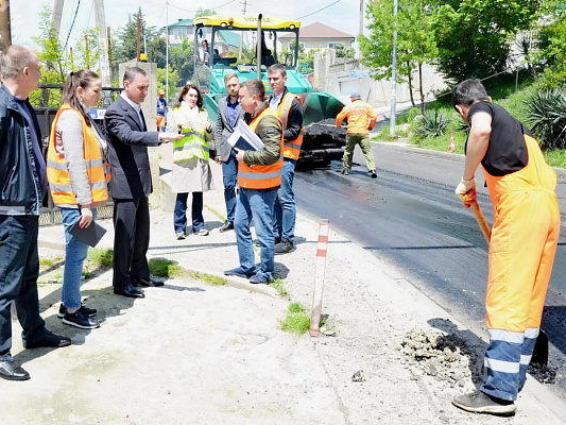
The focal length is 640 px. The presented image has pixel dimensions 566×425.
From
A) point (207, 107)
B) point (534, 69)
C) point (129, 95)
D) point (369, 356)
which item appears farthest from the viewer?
point (534, 69)

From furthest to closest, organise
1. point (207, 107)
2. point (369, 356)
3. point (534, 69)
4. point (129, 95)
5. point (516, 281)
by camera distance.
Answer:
point (534, 69) > point (207, 107) > point (129, 95) > point (369, 356) > point (516, 281)

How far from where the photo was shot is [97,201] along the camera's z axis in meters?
4.71

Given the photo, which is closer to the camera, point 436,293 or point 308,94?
point 436,293

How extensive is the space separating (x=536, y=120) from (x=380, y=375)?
15.1m

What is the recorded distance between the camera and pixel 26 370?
401cm

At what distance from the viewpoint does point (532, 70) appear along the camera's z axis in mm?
28663

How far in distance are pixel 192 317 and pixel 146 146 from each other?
4.80 feet

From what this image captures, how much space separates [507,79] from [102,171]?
29009 millimetres

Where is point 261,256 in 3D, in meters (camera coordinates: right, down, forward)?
(-0.20, 0.41, 5.93)

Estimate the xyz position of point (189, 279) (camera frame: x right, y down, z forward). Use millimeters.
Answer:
(-902, 651, 6129)

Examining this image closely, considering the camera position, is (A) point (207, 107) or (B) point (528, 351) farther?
(A) point (207, 107)

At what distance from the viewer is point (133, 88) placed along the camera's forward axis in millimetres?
5302

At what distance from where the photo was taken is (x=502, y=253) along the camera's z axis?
12.3 ft

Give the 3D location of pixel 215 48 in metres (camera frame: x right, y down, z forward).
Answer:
(-1.79, -4.31, 16.70)

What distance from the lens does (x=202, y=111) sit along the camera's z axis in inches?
317

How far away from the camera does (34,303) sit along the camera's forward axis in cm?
437

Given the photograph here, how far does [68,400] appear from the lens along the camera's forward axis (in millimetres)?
3646

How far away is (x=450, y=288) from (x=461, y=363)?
2.02m

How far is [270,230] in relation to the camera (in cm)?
590

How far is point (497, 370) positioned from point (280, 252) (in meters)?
3.71

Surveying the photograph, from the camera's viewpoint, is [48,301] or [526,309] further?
[48,301]

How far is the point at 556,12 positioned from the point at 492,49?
6524 millimetres
